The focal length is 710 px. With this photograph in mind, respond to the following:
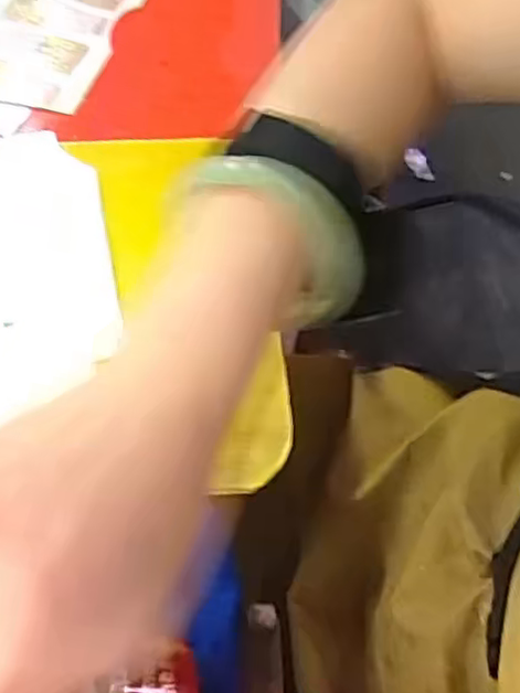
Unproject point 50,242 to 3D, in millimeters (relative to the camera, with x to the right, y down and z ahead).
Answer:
(-132, -66, 433)

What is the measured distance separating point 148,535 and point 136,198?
30.1cm

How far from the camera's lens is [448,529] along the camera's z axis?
40.5 cm

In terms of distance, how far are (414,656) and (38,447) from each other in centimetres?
26.4

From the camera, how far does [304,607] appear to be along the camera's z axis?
0.456 m

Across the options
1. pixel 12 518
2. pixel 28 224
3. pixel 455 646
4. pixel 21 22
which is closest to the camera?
pixel 12 518

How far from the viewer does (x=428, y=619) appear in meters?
0.386

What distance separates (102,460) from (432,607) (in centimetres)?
25.1

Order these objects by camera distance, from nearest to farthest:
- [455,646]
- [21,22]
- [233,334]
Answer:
[233,334] < [455,646] < [21,22]

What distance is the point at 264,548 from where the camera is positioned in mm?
508

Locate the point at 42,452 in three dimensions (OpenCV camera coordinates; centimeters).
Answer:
(-6.0, 2.9, 19.6)

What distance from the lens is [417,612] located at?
38.9 cm

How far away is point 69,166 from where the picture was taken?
463 mm

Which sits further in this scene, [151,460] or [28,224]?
[28,224]

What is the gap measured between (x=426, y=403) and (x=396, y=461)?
0.096 metres

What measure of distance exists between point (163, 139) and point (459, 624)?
33.6 cm

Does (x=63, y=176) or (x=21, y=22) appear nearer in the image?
(x=63, y=176)

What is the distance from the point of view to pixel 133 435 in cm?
20.6

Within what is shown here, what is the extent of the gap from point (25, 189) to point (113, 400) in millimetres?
287

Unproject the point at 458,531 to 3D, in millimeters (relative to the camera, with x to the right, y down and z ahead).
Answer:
(105, 97, 404)

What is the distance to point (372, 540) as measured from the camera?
0.467 metres

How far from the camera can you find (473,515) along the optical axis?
1.312ft

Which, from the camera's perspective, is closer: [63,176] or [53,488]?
[53,488]
